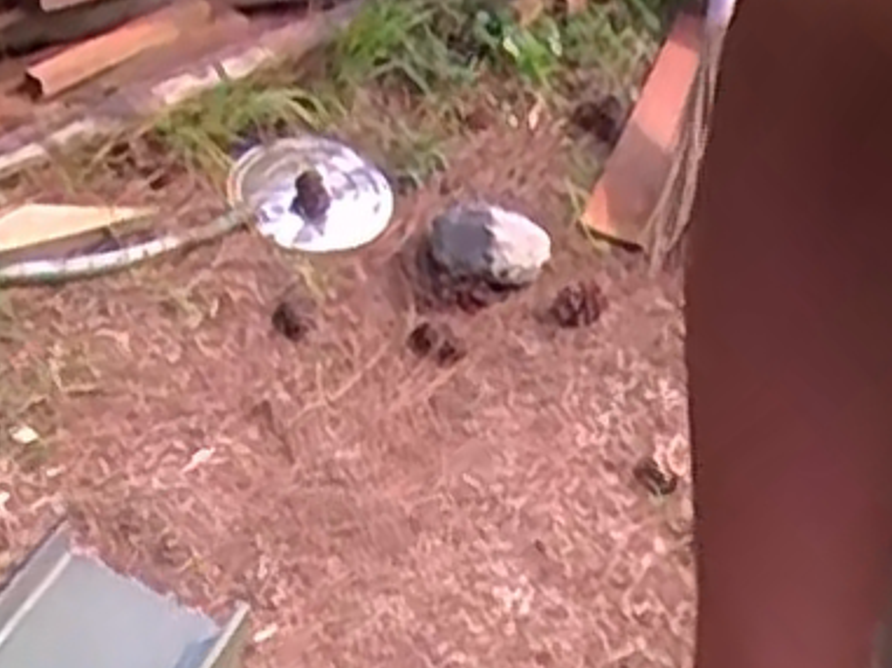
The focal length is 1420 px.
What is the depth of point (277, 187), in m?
1.570
